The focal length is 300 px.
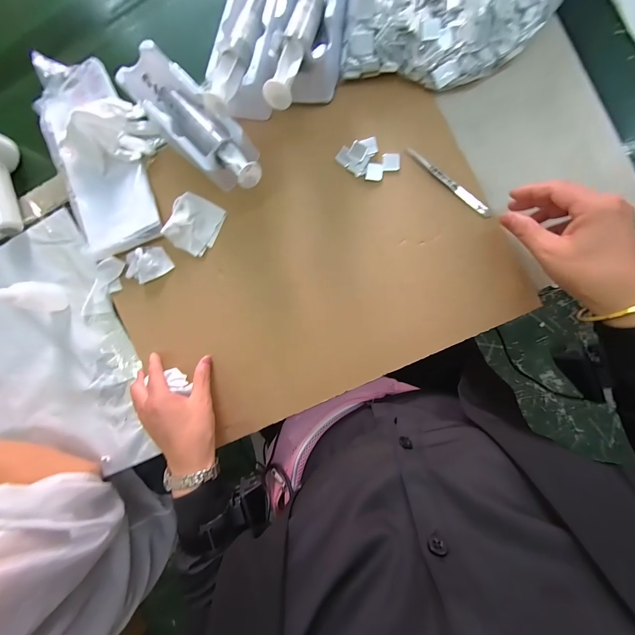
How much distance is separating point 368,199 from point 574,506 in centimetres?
35.0

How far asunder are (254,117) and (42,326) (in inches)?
17.14

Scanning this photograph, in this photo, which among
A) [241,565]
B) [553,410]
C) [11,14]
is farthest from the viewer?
[553,410]

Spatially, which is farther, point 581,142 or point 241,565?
point 581,142

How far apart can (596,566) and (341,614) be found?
0.131 meters

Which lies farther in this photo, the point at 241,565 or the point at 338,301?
the point at 338,301

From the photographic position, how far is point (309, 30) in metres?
0.333

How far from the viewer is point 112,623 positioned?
1.560ft

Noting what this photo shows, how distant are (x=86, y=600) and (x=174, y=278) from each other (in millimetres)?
498

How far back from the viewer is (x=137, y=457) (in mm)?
453

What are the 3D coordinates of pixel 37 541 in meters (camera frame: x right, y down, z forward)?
(-0.341, 0.272, 0.366)

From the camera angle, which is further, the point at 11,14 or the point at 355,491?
the point at 11,14

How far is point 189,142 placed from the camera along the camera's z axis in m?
0.374

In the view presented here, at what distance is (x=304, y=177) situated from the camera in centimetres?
39.7

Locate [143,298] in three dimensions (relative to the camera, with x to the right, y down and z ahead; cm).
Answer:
(-24.8, -2.7, 43.1)

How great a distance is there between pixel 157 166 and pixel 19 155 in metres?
0.253

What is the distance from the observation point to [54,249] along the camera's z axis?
45.4 centimetres

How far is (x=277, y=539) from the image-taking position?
20.8 centimetres

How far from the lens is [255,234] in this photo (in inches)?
16.33

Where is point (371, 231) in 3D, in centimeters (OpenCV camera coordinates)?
(7.2, -11.3, 39.6)

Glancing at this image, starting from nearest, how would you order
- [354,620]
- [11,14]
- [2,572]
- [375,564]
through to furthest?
[354,620], [375,564], [2,572], [11,14]

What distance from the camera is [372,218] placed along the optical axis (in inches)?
15.47

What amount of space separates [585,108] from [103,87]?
2.079 ft
